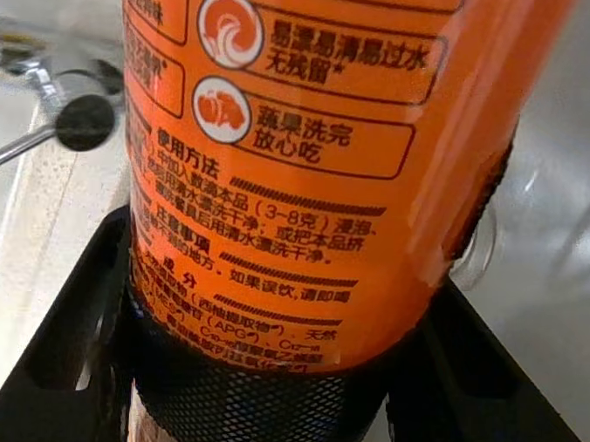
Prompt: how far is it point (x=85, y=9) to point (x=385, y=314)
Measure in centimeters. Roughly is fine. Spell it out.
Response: forty-three centimetres

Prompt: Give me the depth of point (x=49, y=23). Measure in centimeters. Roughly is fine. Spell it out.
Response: forty-two centimetres

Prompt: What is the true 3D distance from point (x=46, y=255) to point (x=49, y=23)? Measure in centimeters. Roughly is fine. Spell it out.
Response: twenty-four centimetres

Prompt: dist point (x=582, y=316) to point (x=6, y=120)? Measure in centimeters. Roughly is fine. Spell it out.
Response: forty-seven centimetres

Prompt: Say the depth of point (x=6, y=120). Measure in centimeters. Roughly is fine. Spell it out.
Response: forty-six centimetres

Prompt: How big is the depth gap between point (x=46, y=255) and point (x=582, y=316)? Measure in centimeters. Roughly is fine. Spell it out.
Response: thirteen centimetres

